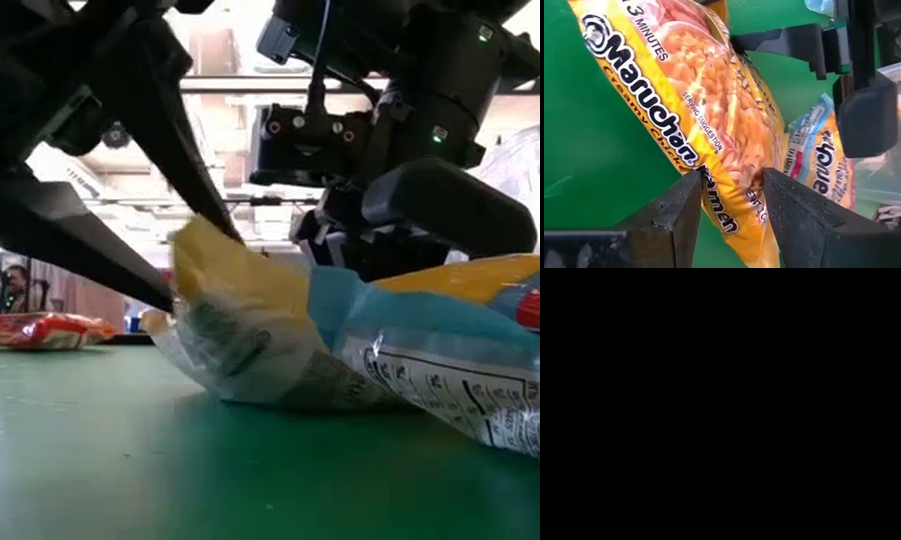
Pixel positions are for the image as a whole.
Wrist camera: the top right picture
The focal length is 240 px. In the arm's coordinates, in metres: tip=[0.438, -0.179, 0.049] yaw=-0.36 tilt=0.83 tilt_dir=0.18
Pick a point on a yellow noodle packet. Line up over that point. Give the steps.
Yellow noodle packet: pixel (694, 112)
Going straight down, the gripper lands at: (733, 178)
Offset right in the picture: about -0.020 m
Offset up in the picture: about 0.029 m
Picture right, in the arm's axes = (cos(yaw), sin(yaw)) = (cos(-0.36), sin(-0.36)) = (0.936, -0.352)
Picture up, in the arm's axes = (-sin(yaw), cos(yaw)) = (0.352, 0.936)
Move = offset right * picture right + offset up * picture up = -0.020 * (0.936, -0.352) + 0.029 * (0.352, 0.936) = (-0.009, 0.034) m
New position = tip + move = (0.438, -0.179) + (-0.009, 0.034) = (0.429, -0.145) m
Distance to move = sqrt((-0.009)^2 + 0.034^2) = 0.035 m
Already lined up (within 0.02 m)? 0.035 >= 0.02, so no
